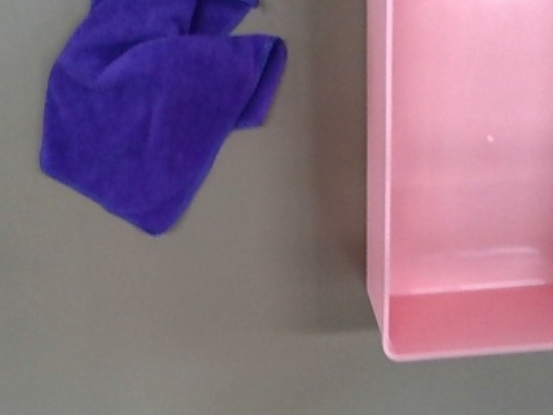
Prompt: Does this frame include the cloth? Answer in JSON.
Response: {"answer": true}

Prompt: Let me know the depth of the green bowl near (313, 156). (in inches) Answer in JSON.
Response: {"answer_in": null}

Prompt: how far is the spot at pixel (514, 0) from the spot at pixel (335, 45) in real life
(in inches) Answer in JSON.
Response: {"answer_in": 6.1}

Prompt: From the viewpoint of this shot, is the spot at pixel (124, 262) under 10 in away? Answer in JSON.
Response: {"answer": false}

